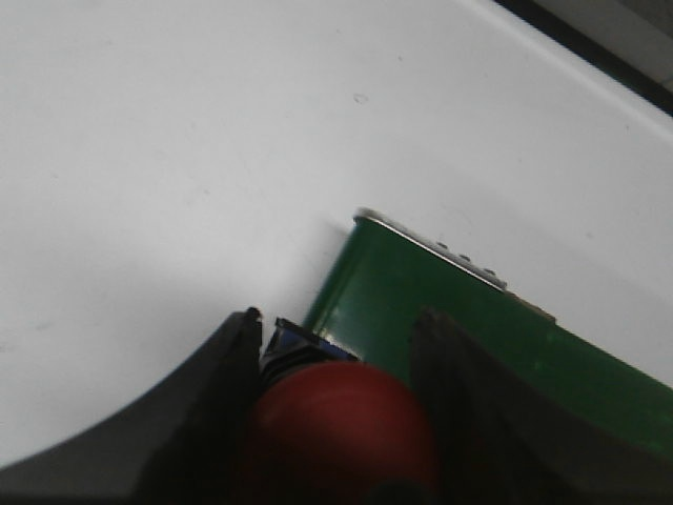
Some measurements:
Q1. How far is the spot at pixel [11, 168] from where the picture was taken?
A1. ~279 millimetres

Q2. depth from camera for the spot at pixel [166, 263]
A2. ~288 millimetres

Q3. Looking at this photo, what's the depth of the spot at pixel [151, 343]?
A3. ~280 millimetres

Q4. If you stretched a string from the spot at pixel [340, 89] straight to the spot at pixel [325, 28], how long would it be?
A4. ~42 millimetres

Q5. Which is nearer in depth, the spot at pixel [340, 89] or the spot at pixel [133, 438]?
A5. The spot at pixel [133, 438]

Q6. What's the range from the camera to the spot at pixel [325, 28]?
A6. ~333 millimetres

